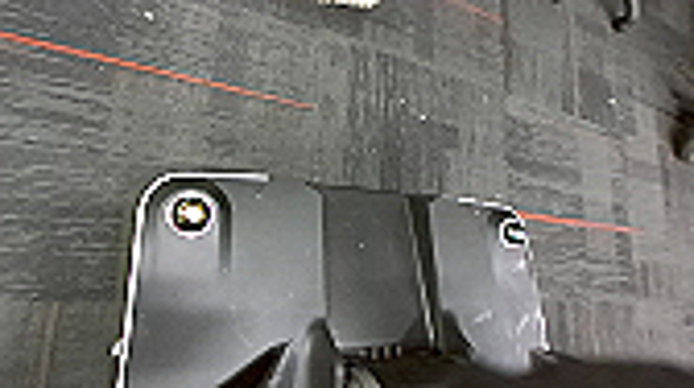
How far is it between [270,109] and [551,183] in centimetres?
92.9

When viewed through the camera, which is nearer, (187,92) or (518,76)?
(187,92)

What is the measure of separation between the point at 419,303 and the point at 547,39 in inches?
46.26

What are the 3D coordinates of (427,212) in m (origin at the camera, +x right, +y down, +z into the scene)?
(0.143, 0.014, 0.622)

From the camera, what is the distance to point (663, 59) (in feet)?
5.470

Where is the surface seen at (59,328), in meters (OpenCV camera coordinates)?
(-0.450, 0.198, 0.586)

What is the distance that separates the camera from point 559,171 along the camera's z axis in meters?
1.221

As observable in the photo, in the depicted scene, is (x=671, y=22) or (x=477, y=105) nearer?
(x=477, y=105)

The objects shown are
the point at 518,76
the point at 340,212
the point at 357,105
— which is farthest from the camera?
the point at 518,76

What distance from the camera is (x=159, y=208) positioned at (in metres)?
0.444

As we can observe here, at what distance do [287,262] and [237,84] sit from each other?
0.457 m

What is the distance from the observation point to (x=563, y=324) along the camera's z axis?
1.127m

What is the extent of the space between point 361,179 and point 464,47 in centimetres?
56.4

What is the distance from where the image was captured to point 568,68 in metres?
1.325

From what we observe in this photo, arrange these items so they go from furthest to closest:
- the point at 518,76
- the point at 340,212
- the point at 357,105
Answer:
the point at 518,76 → the point at 357,105 → the point at 340,212

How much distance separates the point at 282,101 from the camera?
0.816m

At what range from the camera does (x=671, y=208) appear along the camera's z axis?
59.89 inches

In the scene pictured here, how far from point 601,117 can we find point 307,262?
139.6cm

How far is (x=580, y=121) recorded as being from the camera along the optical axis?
1314mm

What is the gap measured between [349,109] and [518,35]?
0.737m

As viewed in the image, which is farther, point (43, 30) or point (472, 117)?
point (472, 117)

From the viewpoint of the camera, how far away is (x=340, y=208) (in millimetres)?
580

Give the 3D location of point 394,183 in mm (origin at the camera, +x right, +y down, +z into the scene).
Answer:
(130, -52, 923)
